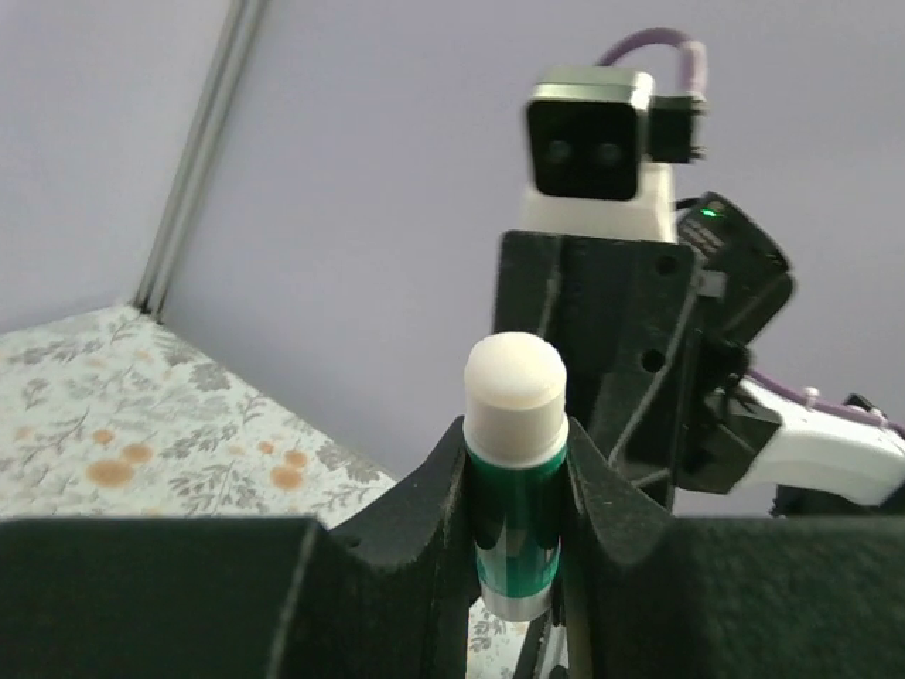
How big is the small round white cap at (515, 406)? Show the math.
Physical span ≈ 2.4 cm
Edge pixels: (515, 333), (515, 467)
Span in the image = 467 − 333 = 134 px
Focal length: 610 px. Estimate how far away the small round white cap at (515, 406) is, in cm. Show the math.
Depth = focal length × physical span ÷ span in the image = 610 × 2.4 ÷ 134 = 10.9 cm
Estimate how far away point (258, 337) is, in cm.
90.2
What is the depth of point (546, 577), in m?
0.135
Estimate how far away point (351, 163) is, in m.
0.806
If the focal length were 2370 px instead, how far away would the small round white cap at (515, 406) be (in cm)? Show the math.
Depth = focal length × physical span ÷ span in the image = 2370 × 2.4 ÷ 134 = 42.4 cm
